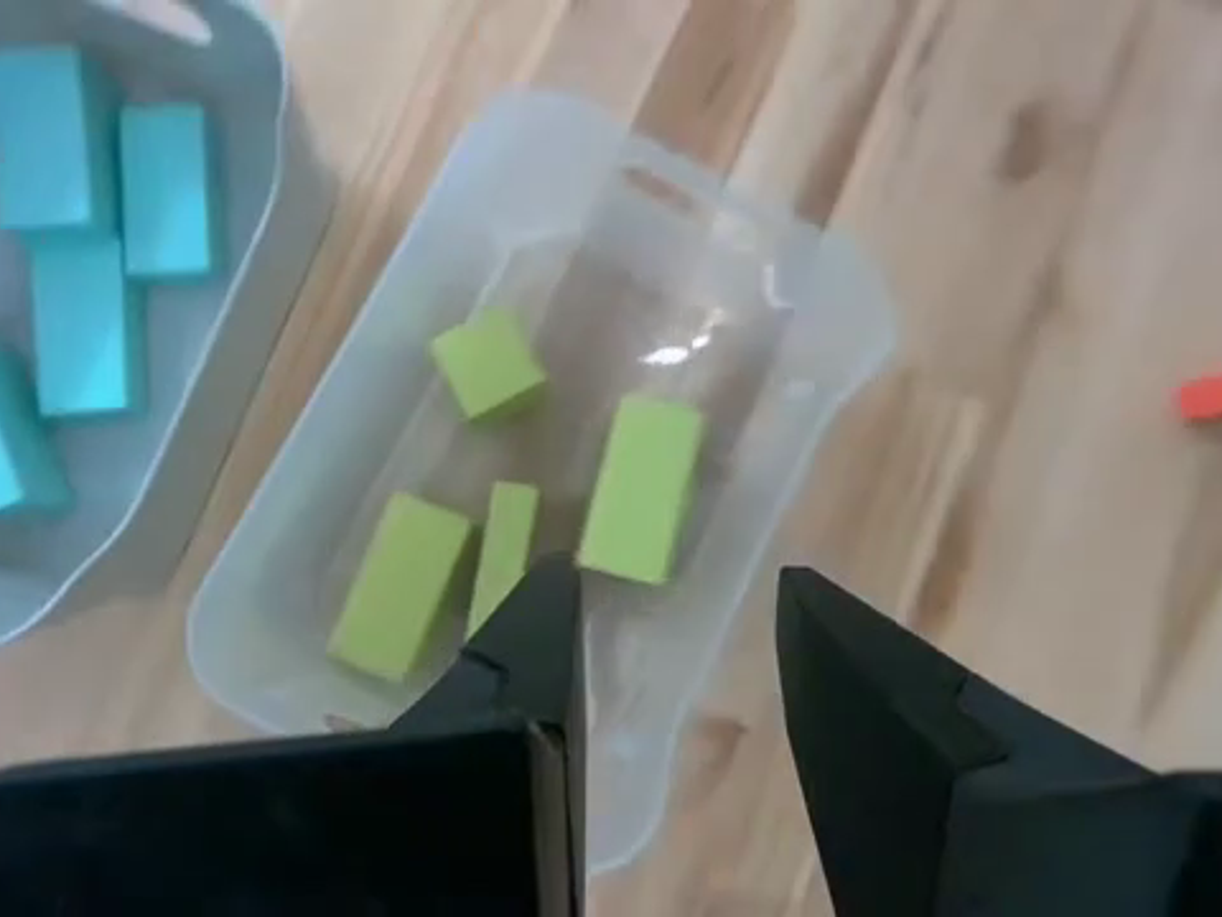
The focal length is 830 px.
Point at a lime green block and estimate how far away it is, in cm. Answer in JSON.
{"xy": [423, 533], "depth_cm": 28.7}
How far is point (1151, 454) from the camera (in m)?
0.340
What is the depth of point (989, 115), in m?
0.346
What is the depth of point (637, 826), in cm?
23.4
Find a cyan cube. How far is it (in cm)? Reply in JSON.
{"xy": [8, 462], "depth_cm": 26.2}
